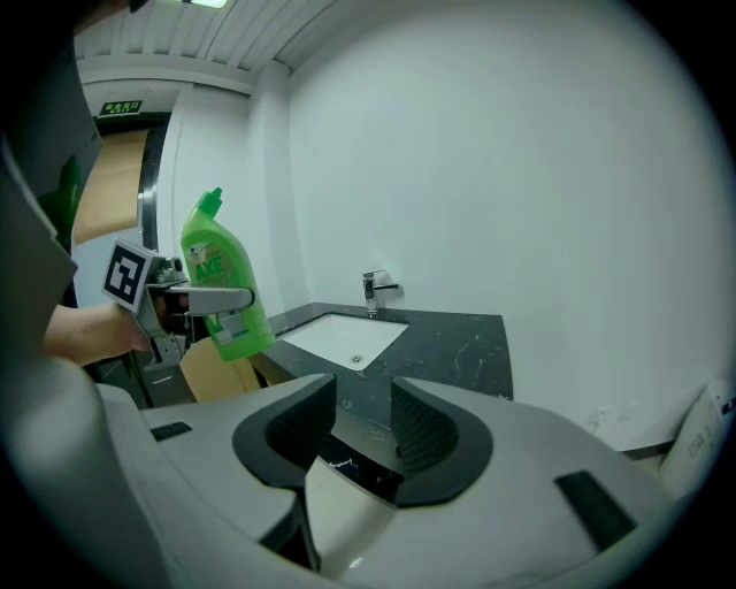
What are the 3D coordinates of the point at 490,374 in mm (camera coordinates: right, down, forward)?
(230, 155, 266)

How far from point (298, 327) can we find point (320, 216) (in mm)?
574

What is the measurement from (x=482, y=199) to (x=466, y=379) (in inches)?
20.57

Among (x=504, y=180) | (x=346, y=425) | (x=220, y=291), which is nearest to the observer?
(x=220, y=291)

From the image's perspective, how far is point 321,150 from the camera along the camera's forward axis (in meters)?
0.752

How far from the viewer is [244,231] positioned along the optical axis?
3.354 ft

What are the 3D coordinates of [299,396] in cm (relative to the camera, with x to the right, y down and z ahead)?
(-3.4, 5.3, 7.7)

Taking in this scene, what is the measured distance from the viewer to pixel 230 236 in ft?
0.586

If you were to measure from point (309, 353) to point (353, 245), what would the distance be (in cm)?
52.0

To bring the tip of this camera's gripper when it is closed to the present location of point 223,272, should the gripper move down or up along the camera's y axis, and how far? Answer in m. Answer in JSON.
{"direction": "up", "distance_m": 0.077}

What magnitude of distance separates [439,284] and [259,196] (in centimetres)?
107.5

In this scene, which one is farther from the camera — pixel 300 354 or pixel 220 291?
pixel 300 354

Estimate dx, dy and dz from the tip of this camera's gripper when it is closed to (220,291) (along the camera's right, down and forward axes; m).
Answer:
(-0.160, -0.053, 0.056)

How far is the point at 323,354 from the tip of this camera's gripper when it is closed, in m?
0.375

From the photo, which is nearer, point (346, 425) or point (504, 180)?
point (346, 425)

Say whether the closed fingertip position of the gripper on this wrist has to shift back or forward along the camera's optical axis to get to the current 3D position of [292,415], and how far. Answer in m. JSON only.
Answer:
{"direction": "back", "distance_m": 0.042}

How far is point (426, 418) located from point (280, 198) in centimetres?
115.1

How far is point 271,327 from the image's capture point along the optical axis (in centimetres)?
69.6

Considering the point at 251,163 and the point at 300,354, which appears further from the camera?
the point at 251,163

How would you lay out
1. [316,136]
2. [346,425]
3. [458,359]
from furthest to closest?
[316,136]
[458,359]
[346,425]

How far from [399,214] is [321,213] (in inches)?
17.43

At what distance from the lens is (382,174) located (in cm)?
62.1

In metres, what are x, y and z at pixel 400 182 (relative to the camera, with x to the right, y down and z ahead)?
(0.128, -0.417, 0.591)

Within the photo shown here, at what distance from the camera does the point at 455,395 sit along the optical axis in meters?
0.076

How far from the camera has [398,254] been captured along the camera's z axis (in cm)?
67.5

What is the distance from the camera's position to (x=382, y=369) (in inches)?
13.73

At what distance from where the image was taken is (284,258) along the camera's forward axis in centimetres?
93.4
